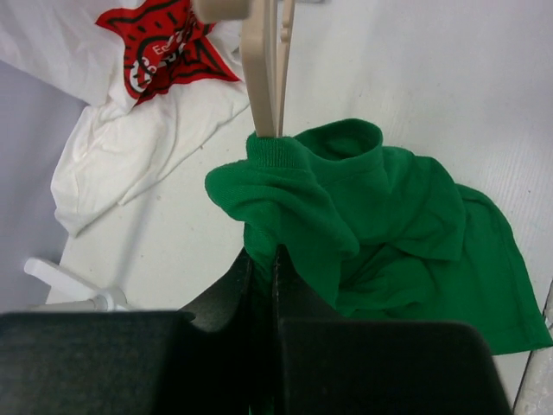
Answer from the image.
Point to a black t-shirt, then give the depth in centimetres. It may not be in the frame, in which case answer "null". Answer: null
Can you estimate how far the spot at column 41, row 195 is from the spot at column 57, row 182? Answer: Between the spot at column 57, row 182 and the spot at column 41, row 195, the distance is 4.5 centimetres.
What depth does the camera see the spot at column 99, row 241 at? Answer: Seen from the camera, the spot at column 99, row 241 lies at a depth of 57.9 centimetres.
